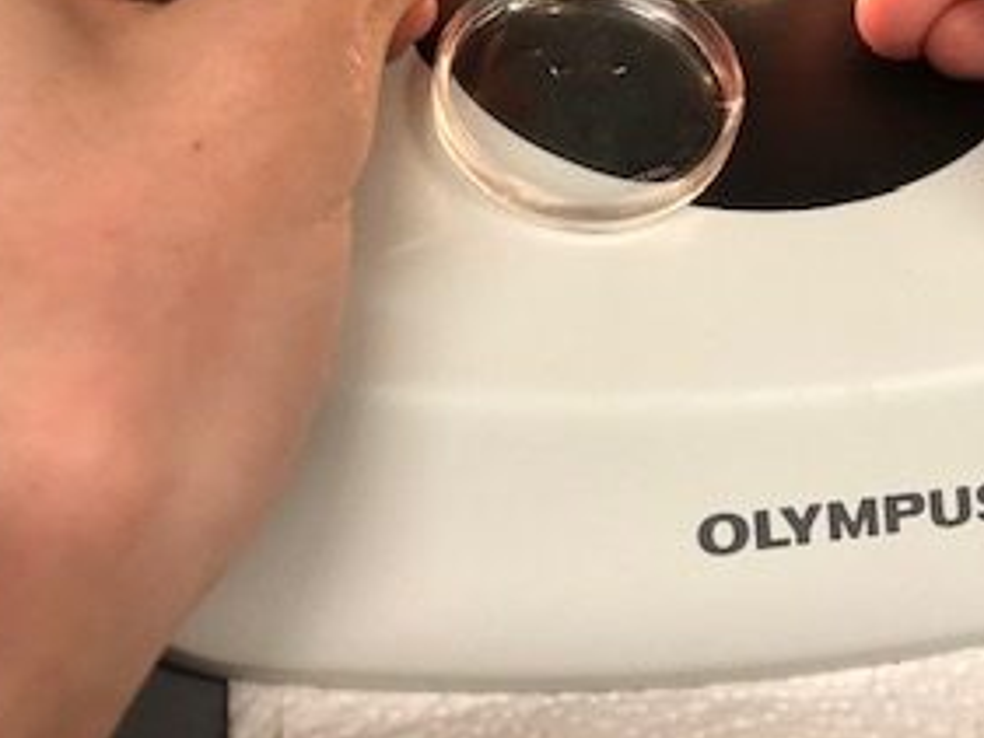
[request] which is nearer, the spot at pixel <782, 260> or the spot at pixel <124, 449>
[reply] the spot at pixel <124, 449>
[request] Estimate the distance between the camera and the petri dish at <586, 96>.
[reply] 39.1 centimetres
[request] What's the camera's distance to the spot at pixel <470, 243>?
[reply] 37.3 centimetres
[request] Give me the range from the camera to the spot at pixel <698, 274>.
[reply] 37.5 centimetres
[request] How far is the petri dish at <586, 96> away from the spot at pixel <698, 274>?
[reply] 2.9 centimetres
